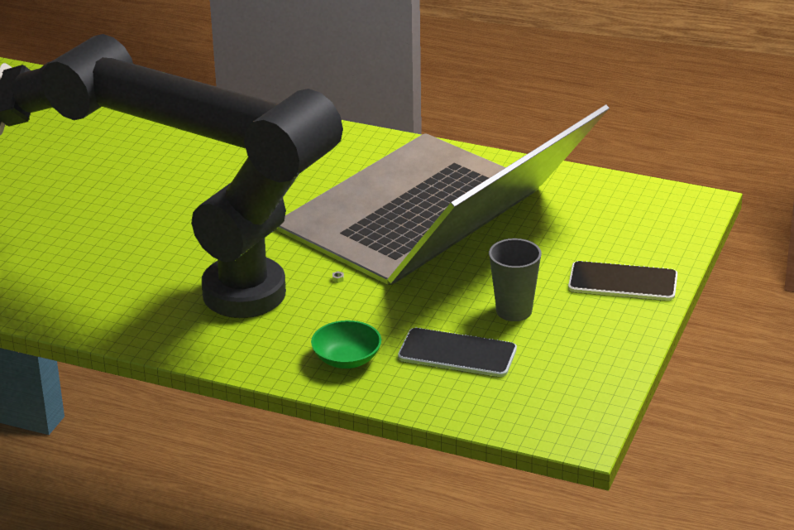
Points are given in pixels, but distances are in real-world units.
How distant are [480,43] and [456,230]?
7.507 ft

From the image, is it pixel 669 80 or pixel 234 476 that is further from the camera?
pixel 669 80

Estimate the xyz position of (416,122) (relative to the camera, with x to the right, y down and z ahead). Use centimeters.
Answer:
(4.2, -30.9, 440.0)

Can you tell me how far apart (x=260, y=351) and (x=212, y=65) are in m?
2.383

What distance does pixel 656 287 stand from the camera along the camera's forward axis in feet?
9.485

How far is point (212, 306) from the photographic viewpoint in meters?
2.866

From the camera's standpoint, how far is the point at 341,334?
9.190ft

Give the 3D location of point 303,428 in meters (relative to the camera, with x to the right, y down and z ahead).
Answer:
(-0.177, 0.311, 3.866)

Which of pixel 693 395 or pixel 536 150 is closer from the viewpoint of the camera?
pixel 536 150

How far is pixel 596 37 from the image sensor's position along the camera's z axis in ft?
16.947

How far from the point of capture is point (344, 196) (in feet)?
10.173

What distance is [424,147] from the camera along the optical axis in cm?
321.8

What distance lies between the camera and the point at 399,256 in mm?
2960

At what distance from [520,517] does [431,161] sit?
2.579 feet

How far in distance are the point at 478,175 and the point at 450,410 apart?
1.883ft

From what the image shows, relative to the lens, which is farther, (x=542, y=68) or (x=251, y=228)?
(x=542, y=68)

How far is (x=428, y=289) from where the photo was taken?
114.63 inches
